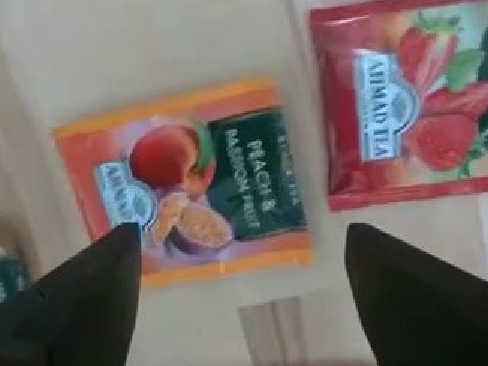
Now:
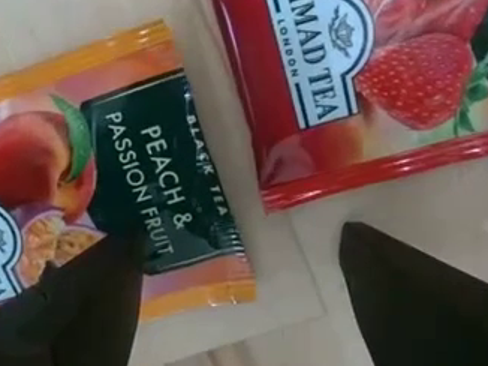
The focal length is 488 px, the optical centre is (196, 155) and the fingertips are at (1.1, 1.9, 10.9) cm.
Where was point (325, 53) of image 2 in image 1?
[386, 117]
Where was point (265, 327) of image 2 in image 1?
[316, 287]
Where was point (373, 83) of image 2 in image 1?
[413, 139]
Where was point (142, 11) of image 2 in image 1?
[260, 67]
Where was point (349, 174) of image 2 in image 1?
[389, 194]
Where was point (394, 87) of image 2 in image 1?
[426, 144]
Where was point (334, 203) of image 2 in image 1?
[376, 211]
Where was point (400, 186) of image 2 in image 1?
[420, 205]
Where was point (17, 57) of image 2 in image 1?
[169, 89]
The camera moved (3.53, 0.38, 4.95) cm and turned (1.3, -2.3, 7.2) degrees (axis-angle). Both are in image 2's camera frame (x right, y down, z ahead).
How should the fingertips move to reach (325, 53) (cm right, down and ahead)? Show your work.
Same point in image 1: (386, 117)
Lens distortion: small
With the camera's turn undone = (386, 117) rotated by (-1.3, 2.3, -7.2) degrees = (403, 102)
Shift in x = 403 - 325 = 78 px
Pixels from centre = 403 - 196 = 207 px
Depth = (focal length × move right - pixels from centre × move ahead) / shift = (488 × 3.53 - 207 × 4.95) / 78 = (1722.64 - 1024.65) / 78 = 697.99 / 78 = 8.9 cm
Right of the camera = (x - centre x) × depth / focal length = (325 - 196) × 8.9 / 488 = 2.4 cm
Down from the camera = (y - centre y) × depth / focal length = (53 - 155) × 8.9 / 488 = -1.9 cm
Offset = (right, down, depth) - fingertips = (2.4, -1.9, 8.9) - (1.1, 1.9, 10.9) = (1.3, -3.8, -2.0) cm
Between the fingers? no
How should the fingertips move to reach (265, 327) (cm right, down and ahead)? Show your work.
Same point in image 1: (316, 287)
Lens distortion: small
With the camera's turn undone = (316, 287) rotated by (-1.3, 2.3, -7.2) degrees = (354, 283)
Shift in x = 354 - 265 = 89 px
Pixels from centre = 354 - 196 = 158 px
Depth = (focal length × move right - pixels from centre × move ahead) / shift = (488 × 3.53 - 158 × 4.95) / 89 = (1722.64 - 782.1) / 89 = 940.54 / 89 = 10.6 cm
Right of the camera = (x - centre x) × depth / focal length = (265 - 196) × 10.6 / 488 = 1.5 cm
Down from the camera = (y - centre y) × depth / focal length = (327 - 155) × 10.6 / 488 = 3.7 cm
Offset = (right, down, depth) - fingertips = (1.5, 3.7, 10.6) - (1.1, 1.9, 10.9) = (0.4, 1.8, -0.3) cm
Between the fingers? maybe
